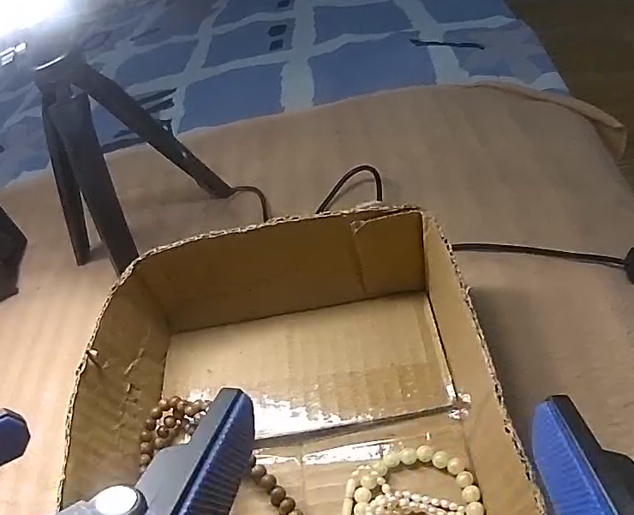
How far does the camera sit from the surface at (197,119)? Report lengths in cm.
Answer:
51.6 cm, roughly.
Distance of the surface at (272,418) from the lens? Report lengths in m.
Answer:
It's 0.253 m away.
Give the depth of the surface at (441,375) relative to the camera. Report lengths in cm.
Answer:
24.9 cm.
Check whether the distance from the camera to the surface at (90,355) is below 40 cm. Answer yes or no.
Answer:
yes
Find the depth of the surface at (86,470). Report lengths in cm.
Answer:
It's 20.3 cm away.
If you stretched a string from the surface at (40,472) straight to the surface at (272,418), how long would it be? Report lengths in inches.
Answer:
That's roughly 6.0 in.
